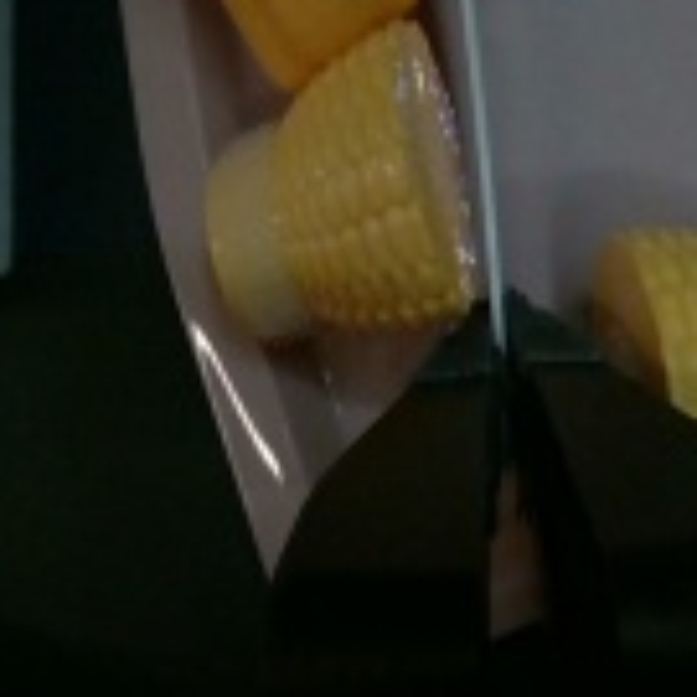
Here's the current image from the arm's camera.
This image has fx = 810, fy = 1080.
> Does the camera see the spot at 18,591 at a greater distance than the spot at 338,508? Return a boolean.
True
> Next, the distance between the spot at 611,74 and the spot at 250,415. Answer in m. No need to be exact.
0.08 meters or so.
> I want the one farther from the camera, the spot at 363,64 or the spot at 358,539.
It's the spot at 363,64.
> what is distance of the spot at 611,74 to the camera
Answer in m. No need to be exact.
About 0.14 meters.
